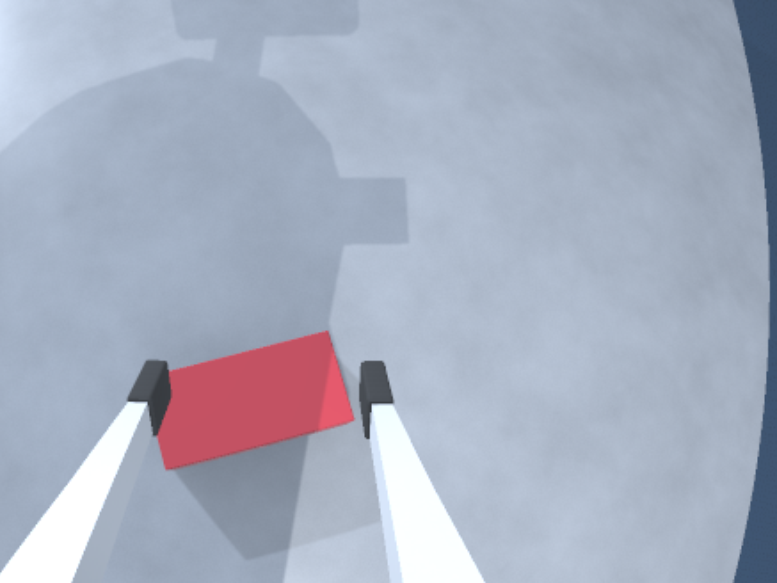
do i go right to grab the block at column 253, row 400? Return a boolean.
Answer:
False
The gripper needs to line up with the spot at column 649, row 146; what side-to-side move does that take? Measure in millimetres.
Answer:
Right 242 mm
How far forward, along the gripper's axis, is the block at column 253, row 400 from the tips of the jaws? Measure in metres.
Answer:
0.08 m
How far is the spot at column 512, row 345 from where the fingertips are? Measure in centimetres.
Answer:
18 cm
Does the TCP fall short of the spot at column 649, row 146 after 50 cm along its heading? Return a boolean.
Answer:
False
